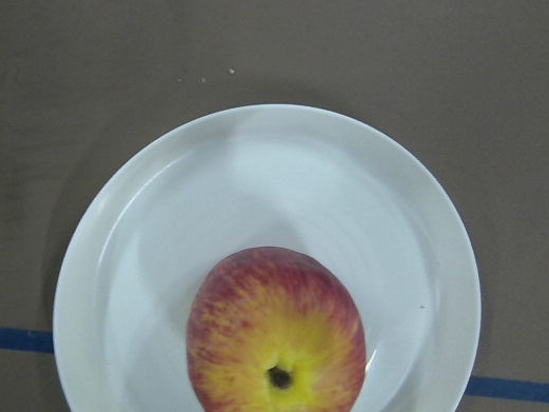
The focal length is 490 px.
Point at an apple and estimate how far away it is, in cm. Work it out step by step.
Pixel: (275, 333)
Opposite edges: (187, 329), (363, 329)
Size in the image = 363 - 187 = 176 px
Actual size ≈ 6.5 cm
Distance from the camera = focal length × actual size / size in the image = 490 × 6.5 / 176 = 18.1 cm
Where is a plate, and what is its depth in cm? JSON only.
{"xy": [192, 212], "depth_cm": 22.2}
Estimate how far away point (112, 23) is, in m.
0.222
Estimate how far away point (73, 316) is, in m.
0.211
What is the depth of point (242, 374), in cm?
16.7
